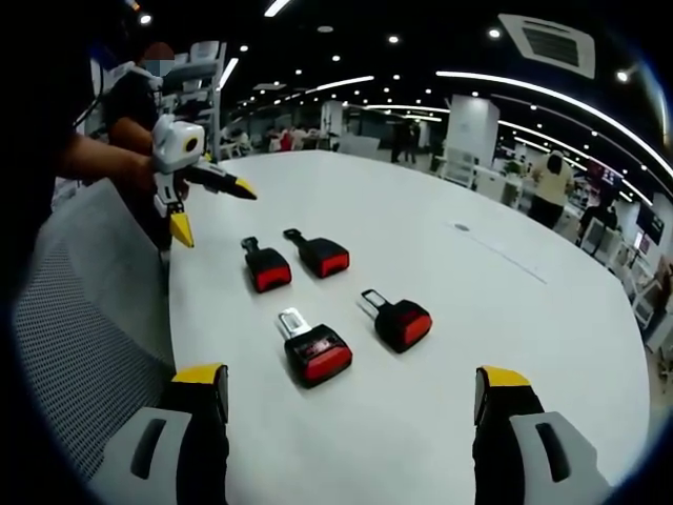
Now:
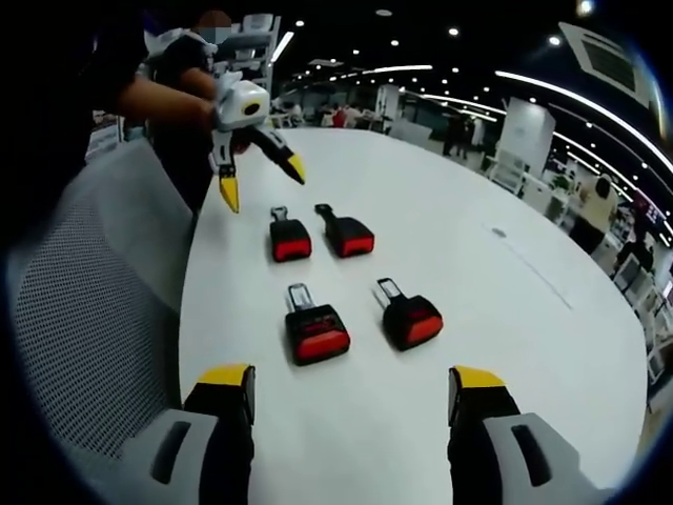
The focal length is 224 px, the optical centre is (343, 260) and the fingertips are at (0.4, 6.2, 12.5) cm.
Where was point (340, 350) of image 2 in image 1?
[344, 365]
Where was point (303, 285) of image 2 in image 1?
[293, 311]
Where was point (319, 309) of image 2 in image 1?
[315, 331]
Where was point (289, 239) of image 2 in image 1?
[267, 268]
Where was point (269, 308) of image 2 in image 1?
[264, 338]
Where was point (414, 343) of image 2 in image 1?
[410, 344]
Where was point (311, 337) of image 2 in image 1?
[314, 358]
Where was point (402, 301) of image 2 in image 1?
[388, 308]
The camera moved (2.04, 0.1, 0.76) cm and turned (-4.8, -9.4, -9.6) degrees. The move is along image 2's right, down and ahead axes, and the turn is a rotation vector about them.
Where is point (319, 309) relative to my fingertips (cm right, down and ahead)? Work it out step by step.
In image 1: (315, 331)
Lens distortion: small
With the camera's turn undone = (315, 331) rotated by (4.8, 9.4, 9.6) degrees = (342, 308)
Disparity in x = 342 - 319 = 23 px
Pixels from centre = 342 - 343 = -1 px
Depth = (focal length · move right - pixels from centre · move ahead) / disparity = (224 · 2.04 - (-1) · 0.76) / 23 = (456.96 - (-0.76)) / 23 = 457.72 / 23 = 19.9 cm
Right of the camera = (x - centre x) · depth / focal length = (319 - 343) · 19.9 / 224 = -2.1 cm
Down from the camera = (y - centre y) · depth / focal length = (309 - 260) · 19.9 / 224 = 4.4 cm
Offset = (right, down, depth) - fingertips = (-2.1, 4.4, 19.9) - (0.4, 6.2, 12.5) = (-2.5, -1.8, 7.4) cm
Between the fingers? no
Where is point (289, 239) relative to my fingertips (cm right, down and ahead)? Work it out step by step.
In image 1: (267, 268)
Lens distortion: small
With the camera's turn undone = (267, 268) rotated by (4.8, 9.4, 9.6) degrees = (307, 240)
Disparity in x = 307 - 289 = 18 px
Pixels from centre = 307 - 343 = -36 px
Depth = (focal length · move right - pixels from centre · move ahead) / disparity = (224 · 2.04 - (-36) · 0.76) / 18 = (456.96 - (-27.36)) / 18 = 484.32 / 18 = 26.9 cm
Right of the camera ≈ -6.6 cm
Down from the camera ≈ -2.7 cm
Offset = (right, down, depth) - fingertips = (-6.6, -2.7, 26.9) - (0.4, 6.2, 12.5) = (-7.0, -8.9, 14.4) cm
Between the fingers? no
